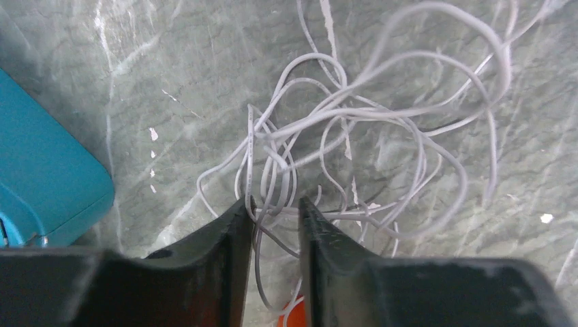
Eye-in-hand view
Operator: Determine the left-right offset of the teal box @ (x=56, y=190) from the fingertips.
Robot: 0.091 meters left.
